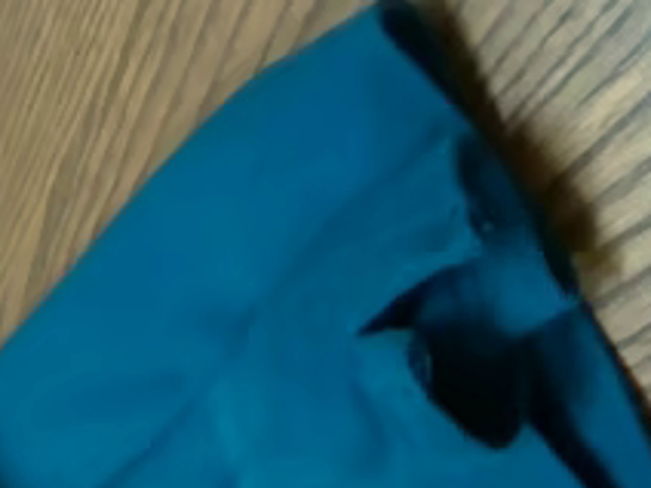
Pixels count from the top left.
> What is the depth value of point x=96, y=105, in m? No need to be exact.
0.33
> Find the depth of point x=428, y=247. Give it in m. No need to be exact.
0.21
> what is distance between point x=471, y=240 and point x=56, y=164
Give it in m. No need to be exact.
0.21
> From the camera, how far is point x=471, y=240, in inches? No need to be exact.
8
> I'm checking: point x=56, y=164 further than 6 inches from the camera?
Yes.
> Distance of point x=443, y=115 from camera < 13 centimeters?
No.
